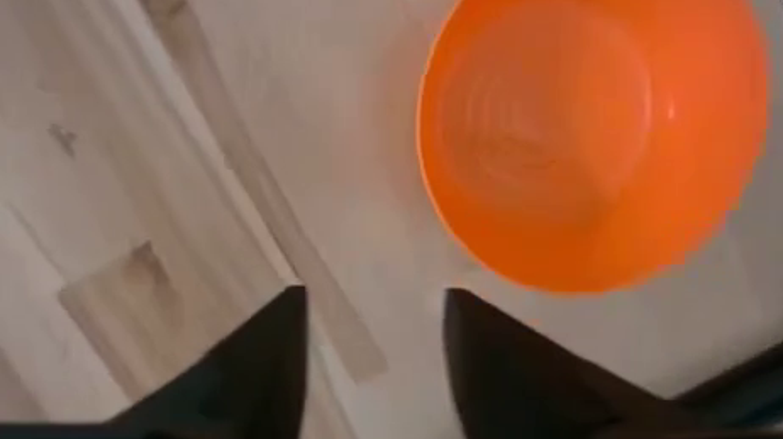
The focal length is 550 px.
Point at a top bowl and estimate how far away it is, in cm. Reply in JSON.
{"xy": [594, 97], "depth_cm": 23.1}
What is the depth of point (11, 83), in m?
0.20
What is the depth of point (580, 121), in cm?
23.2
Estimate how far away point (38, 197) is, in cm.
21.4
